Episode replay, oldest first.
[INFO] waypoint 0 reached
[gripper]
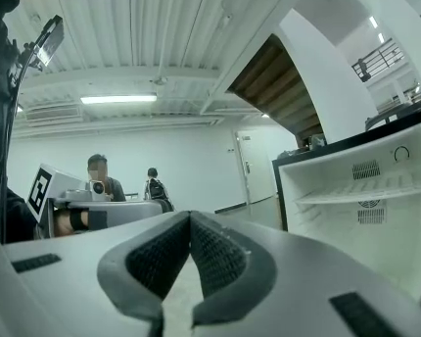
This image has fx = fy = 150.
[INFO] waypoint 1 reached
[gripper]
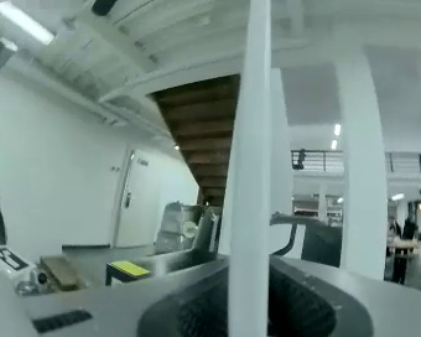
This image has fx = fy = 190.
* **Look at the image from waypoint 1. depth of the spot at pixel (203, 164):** 3.2 metres
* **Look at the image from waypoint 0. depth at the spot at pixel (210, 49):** 1.7 metres
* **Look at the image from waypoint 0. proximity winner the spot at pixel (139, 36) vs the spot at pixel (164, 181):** the spot at pixel (139, 36)
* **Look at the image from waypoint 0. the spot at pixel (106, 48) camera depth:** 1.2 metres
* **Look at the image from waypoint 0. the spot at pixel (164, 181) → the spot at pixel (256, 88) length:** 2.8 metres
